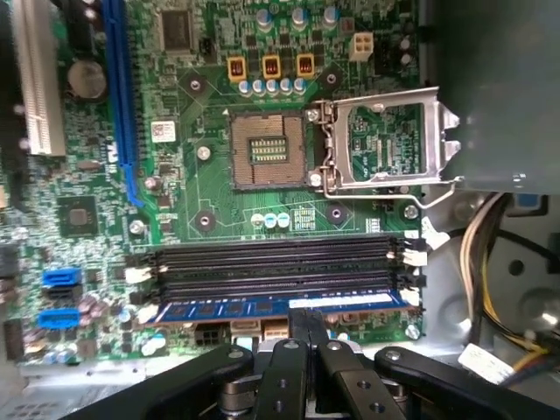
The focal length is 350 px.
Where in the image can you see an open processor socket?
(267, 149)

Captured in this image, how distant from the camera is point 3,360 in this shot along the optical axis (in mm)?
200

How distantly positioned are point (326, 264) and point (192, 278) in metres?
0.077

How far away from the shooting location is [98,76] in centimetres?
18.3

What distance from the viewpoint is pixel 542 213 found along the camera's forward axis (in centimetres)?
21.3

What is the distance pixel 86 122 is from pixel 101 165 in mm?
25

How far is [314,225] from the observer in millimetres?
200

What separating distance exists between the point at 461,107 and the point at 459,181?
36 mm

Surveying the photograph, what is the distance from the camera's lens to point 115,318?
20.3 centimetres

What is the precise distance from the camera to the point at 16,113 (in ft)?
0.588

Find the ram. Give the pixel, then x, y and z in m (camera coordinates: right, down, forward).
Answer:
(220, 308), at (-0.033, 0.052, 0.189)

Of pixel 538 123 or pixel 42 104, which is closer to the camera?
pixel 538 123

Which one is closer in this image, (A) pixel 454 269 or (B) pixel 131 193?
(B) pixel 131 193

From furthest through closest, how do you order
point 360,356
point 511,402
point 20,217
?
point 20,217 → point 360,356 → point 511,402

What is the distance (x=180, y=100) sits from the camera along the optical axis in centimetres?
19.1

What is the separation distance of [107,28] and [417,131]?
6.90 inches

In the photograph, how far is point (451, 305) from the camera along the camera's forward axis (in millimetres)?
219

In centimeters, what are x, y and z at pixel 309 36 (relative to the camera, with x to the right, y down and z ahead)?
(1.6, -9.8, 18.9)

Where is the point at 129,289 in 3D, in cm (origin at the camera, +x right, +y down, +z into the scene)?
(-8.8, 4.4, 20.2)
